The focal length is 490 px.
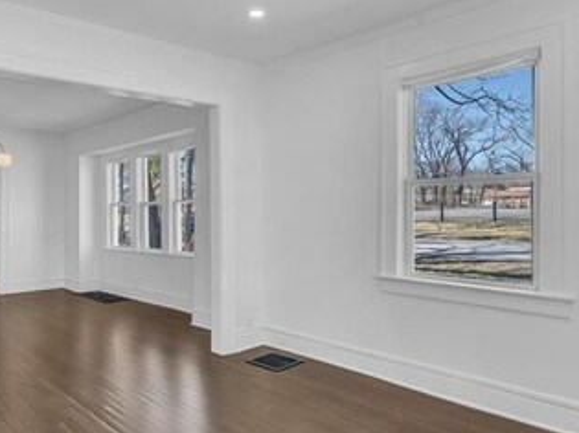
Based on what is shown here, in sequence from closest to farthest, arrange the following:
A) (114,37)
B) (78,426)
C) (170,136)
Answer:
(78,426)
(114,37)
(170,136)

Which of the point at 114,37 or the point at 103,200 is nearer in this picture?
the point at 114,37

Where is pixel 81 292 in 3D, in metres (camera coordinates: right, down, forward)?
(-3.38, 1.22, 7.61)

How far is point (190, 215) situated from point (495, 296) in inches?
160

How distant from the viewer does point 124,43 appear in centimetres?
372

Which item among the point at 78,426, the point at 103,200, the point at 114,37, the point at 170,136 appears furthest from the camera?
the point at 103,200

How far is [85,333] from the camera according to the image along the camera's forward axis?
5.18m

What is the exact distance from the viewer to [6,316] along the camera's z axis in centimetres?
589

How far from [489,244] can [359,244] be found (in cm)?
100

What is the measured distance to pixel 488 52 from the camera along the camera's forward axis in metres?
3.29

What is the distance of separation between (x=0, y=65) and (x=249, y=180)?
233 centimetres

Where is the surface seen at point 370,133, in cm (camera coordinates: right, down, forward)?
(63, -68, 396)

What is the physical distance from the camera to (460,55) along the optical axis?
3.42 m

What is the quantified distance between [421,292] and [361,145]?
1.26 metres

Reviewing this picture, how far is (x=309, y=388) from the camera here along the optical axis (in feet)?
12.1

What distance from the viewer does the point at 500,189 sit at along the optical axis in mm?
3382

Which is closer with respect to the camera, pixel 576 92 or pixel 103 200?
pixel 576 92

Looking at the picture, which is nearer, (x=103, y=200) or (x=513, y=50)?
(x=513, y=50)

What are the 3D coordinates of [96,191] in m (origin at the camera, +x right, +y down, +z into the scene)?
(-3.22, -0.41, 7.80)

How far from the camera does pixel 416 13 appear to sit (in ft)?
11.8

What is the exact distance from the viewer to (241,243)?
183 inches

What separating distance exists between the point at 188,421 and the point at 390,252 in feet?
6.29

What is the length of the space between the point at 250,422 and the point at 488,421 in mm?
1496
